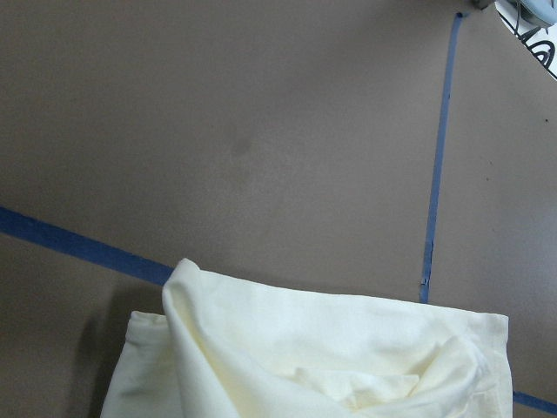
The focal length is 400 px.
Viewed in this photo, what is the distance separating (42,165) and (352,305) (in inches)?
7.29

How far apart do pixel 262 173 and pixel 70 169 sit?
103mm

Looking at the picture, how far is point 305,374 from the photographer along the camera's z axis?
0.219m

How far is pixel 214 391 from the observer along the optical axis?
0.161 m

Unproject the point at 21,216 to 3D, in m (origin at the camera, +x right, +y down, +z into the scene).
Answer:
(-0.109, 0.002, 0.171)

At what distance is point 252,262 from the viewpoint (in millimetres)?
227

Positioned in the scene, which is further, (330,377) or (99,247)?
(330,377)

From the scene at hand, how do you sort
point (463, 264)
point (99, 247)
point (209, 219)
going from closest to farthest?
point (99, 247)
point (209, 219)
point (463, 264)

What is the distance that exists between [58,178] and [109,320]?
0.221ft

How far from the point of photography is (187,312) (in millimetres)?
170

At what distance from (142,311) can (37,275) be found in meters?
0.047

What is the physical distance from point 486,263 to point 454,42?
0.216 metres

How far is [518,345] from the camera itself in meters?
0.367

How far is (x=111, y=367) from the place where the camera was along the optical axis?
0.179m

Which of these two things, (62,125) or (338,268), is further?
(338,268)

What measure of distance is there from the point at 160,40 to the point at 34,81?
7.0cm

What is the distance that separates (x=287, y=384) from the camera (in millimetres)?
188

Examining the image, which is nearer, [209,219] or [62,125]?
[62,125]

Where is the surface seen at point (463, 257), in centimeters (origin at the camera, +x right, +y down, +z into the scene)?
(15.6, 3.9, 34.3)

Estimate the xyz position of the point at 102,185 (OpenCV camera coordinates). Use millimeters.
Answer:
(-83, -12, 191)

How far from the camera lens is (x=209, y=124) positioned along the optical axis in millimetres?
229

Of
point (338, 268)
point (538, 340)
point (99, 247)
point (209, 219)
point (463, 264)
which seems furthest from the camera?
point (538, 340)

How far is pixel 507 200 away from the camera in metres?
0.402
